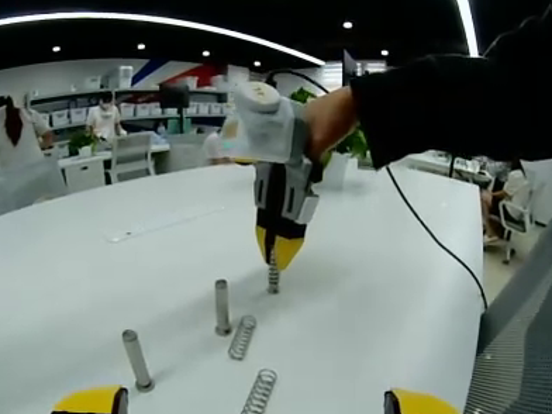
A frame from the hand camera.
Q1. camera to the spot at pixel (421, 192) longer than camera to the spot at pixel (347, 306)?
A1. yes

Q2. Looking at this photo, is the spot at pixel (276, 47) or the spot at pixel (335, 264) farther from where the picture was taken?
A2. That's the spot at pixel (276, 47).

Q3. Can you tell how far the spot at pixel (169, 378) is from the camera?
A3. Somewhere near 21 cm.

